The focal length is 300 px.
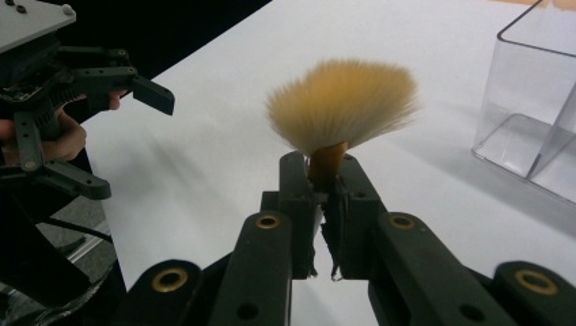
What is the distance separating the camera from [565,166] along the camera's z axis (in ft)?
0.580

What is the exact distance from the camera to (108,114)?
46.9 centimetres

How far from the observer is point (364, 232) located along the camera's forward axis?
0.077 metres

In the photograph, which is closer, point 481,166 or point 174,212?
point 481,166

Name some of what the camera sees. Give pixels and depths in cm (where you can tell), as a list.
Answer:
- clear plastic divided box (537, 102)
- fan brush (343, 102): 7.6 cm

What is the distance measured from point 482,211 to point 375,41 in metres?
0.252

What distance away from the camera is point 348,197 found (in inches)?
3.06

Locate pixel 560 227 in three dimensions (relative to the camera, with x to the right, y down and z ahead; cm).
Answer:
(17.3, 4.1, 18.6)

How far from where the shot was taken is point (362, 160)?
0.871 feet

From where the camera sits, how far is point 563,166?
17.8 cm

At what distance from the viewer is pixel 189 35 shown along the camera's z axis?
2.948 feet

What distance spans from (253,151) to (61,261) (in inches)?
15.06

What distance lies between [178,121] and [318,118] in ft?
1.176

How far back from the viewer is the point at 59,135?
10.47 inches

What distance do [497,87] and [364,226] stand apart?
0.161 m

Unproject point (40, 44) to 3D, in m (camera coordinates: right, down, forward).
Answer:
(-0.177, -0.085, 0.210)

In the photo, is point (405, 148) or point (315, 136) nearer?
point (315, 136)

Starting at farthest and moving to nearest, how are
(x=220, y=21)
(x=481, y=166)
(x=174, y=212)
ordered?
(x=220, y=21), (x=174, y=212), (x=481, y=166)
